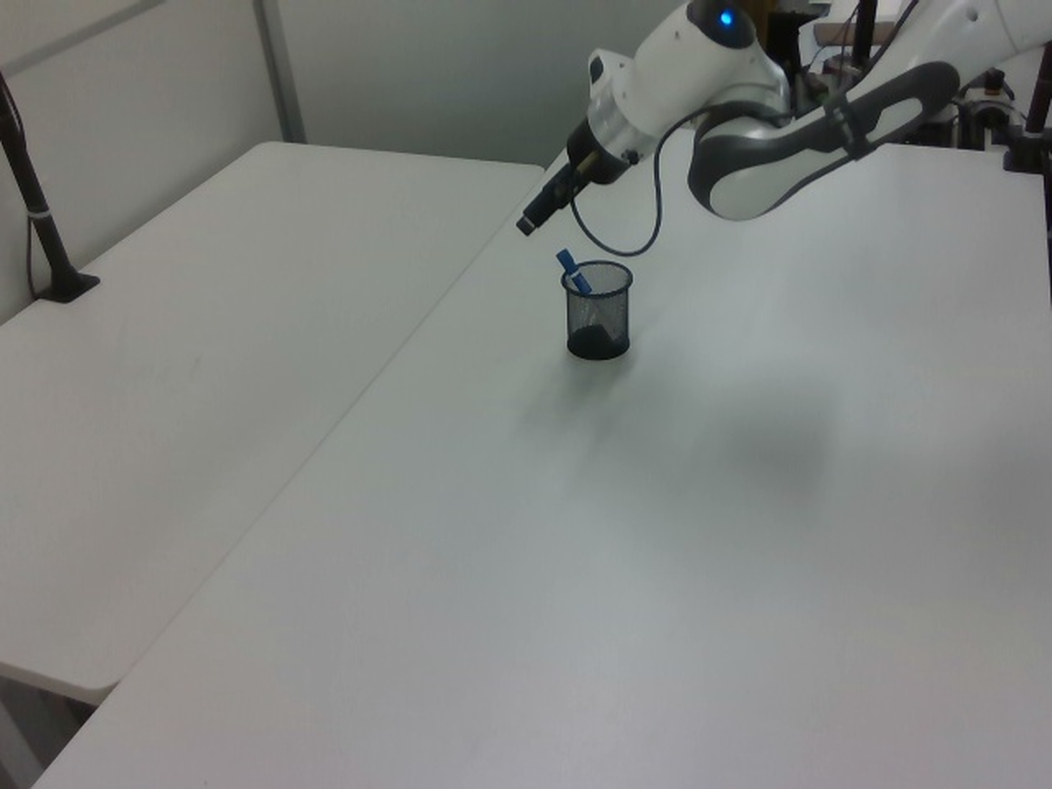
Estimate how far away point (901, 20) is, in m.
0.902
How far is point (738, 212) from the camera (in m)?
0.998
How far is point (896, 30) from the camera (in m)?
0.903
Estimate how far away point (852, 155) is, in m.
0.948
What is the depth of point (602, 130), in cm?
105.8
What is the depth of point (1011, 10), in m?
0.856
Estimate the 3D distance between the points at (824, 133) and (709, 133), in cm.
11.7
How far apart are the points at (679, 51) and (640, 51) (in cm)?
5.8
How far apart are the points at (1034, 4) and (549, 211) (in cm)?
50.7
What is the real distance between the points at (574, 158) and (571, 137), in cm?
2.6
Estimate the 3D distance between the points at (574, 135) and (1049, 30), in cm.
46.7
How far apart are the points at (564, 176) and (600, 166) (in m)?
0.048
